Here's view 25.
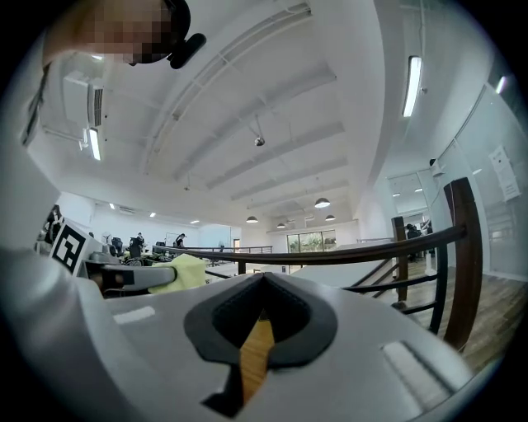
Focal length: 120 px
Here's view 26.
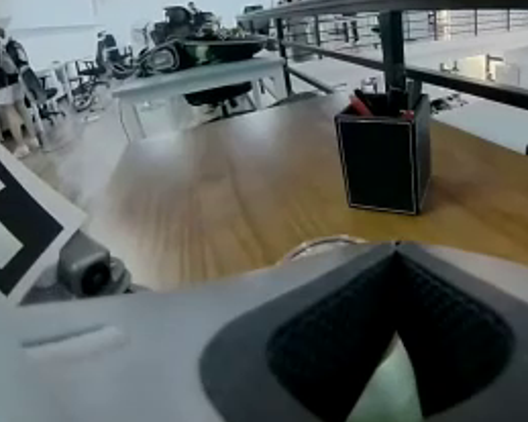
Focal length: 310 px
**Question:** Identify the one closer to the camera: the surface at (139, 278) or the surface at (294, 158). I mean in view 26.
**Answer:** The surface at (139, 278)

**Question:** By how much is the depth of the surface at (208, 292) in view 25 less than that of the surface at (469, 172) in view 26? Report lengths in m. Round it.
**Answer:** 0.3 m

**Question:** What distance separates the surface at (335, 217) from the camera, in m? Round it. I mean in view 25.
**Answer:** 5.7 m

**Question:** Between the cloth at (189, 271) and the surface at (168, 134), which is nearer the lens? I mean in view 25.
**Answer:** The cloth at (189, 271)

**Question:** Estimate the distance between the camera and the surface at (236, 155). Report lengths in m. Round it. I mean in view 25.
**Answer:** 3.7 m

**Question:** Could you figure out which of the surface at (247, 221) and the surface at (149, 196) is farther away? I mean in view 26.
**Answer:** The surface at (149, 196)

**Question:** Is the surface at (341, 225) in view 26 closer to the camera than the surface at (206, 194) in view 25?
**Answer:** Yes

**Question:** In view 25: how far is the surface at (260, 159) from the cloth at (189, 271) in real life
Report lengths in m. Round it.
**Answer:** 4.1 m

